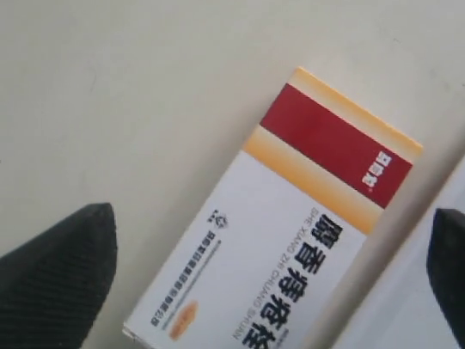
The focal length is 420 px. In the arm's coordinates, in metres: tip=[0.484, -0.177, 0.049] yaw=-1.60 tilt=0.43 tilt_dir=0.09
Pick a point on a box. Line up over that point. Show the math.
Box: at (253, 272)
Going straight down, the gripper lands at: (283, 215)
Offset right in the image ~ -0.011 m
Offset up in the image ~ -0.021 m
Image right, in the arm's axes = (cos(yaw), sin(yaw)) = (cos(-1.60), sin(-1.60)) = (-0.029, -1.000)
Image up, in the arm's axes = (-sin(yaw), cos(yaw)) = (1.000, -0.029)
Move = offset right * image right + offset up * image up = -0.011 * (-0.029, -1.000) + (-0.021) * (1.000, -0.029) = (-0.021, 0.012) m
Goal = tip + move = (0.484, -0.177) + (-0.021, 0.012) = (0.463, -0.165) m
Distance to move = sqrt((-0.021)**2 + 0.012**2) = 0.024 m
Lined up already (within 0.02 m)? 0.024 >= 0.02, so no
